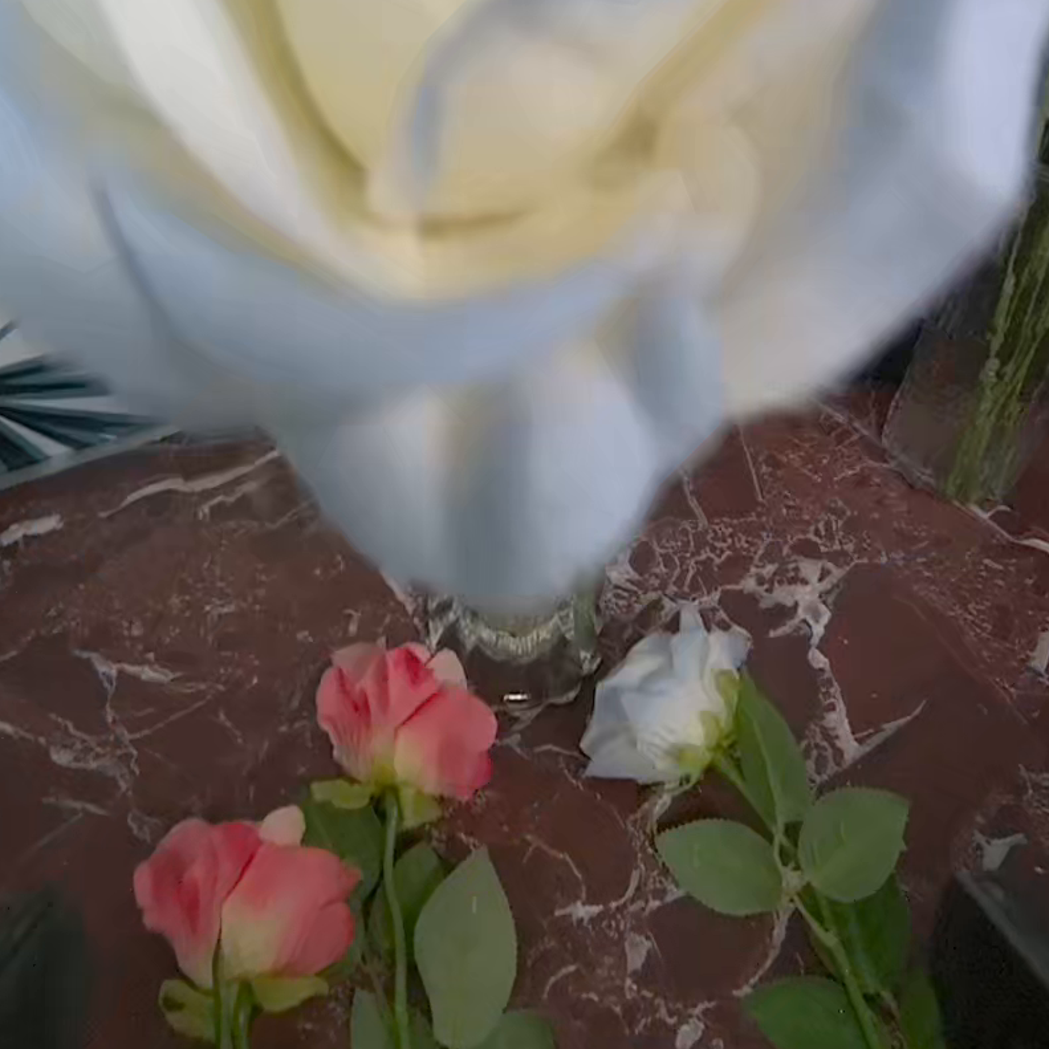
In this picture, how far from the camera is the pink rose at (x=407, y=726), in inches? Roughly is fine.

15 inches

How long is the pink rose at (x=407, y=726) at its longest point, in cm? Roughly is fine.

8 centimetres

